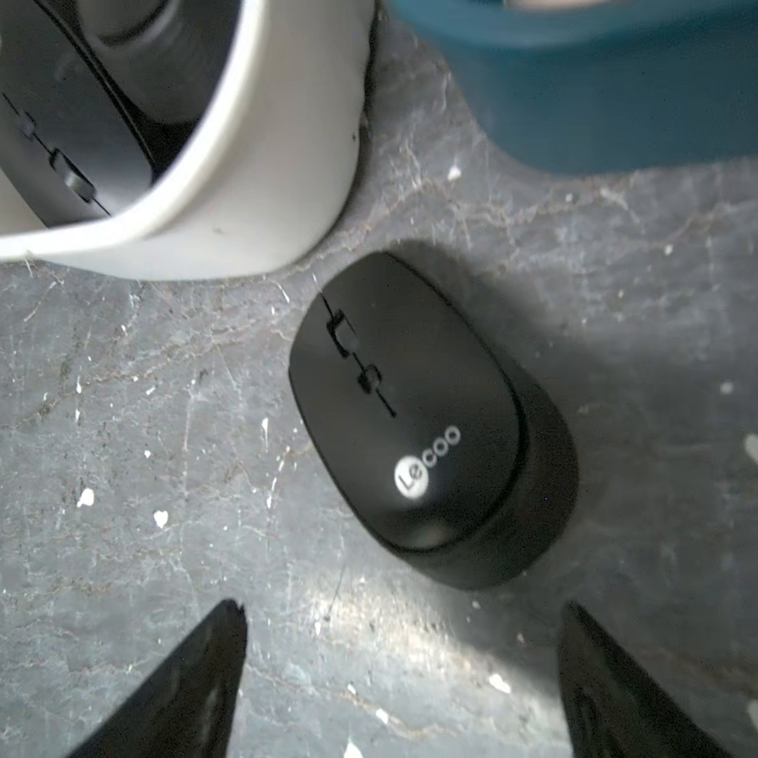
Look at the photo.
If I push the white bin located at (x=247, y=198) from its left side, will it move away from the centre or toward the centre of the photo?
Toward the centre.
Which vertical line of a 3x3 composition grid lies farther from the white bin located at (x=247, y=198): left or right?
Right.
